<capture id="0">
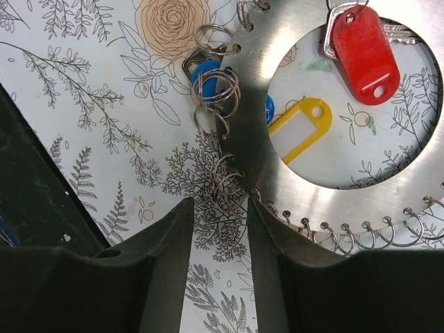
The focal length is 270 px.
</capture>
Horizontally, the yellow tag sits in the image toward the right.
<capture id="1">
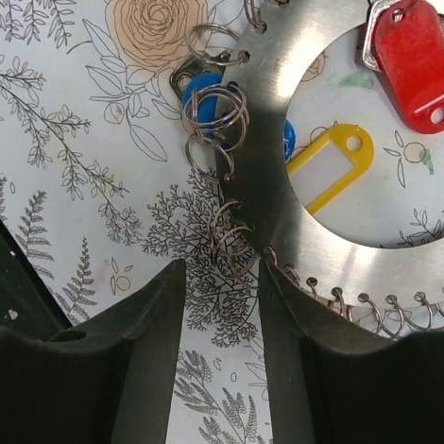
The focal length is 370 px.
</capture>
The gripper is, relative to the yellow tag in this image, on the left.
